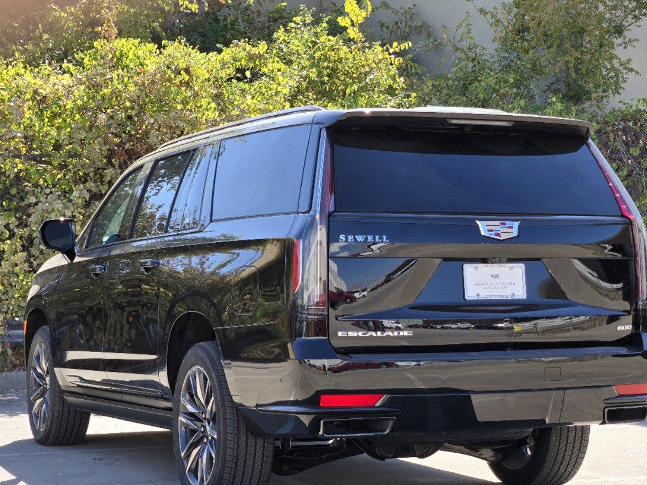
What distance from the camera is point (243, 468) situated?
18.1ft

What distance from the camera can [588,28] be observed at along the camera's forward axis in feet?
50.1

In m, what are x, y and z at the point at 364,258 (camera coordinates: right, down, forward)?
(0.18, 0.07, 5.07)

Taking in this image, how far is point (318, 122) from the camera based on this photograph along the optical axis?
18.0 ft

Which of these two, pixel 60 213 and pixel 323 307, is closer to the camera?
pixel 323 307

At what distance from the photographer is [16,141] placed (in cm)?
1219

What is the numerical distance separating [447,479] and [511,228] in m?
2.18

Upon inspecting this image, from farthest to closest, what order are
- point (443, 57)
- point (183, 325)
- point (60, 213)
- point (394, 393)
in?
point (443, 57)
point (60, 213)
point (183, 325)
point (394, 393)

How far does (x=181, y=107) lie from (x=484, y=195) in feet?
25.5

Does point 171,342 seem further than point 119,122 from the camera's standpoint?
No

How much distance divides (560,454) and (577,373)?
1.17m

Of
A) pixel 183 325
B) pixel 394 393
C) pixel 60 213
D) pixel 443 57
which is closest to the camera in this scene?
pixel 394 393

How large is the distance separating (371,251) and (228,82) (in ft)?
36.4

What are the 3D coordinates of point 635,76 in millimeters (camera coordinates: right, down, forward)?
(4378, -2331, 16165)

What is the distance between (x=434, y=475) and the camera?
23.1 ft

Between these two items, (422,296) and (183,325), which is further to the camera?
(183,325)

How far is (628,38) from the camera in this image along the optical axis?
52.3 ft

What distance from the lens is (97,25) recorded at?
21.8 m

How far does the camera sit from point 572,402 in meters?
5.28

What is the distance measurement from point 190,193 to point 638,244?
248 centimetres

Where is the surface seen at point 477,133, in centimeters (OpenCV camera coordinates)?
(75, -53, 561)

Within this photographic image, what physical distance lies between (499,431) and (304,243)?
125 centimetres

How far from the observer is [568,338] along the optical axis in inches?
209
